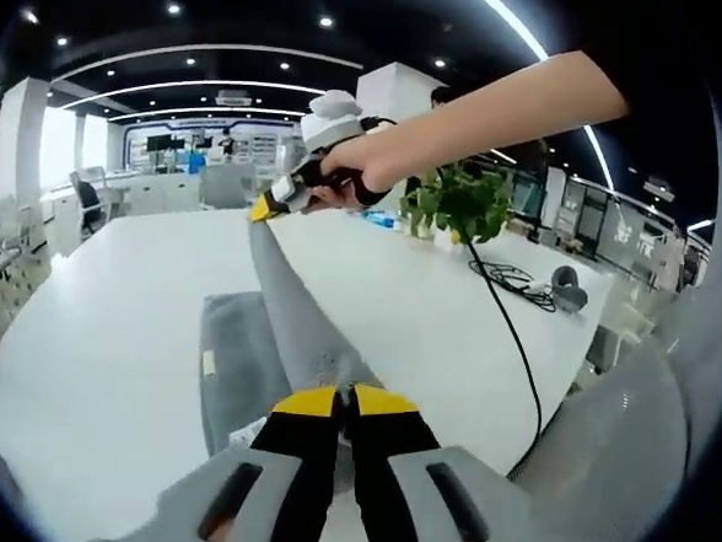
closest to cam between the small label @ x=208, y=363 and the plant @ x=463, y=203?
small label
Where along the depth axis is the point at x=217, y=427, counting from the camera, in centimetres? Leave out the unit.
19.1
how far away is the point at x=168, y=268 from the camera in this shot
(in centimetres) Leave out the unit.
45.6
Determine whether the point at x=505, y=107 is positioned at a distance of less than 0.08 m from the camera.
no
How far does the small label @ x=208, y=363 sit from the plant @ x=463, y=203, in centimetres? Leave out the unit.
76.7
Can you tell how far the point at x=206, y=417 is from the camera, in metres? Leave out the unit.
0.196
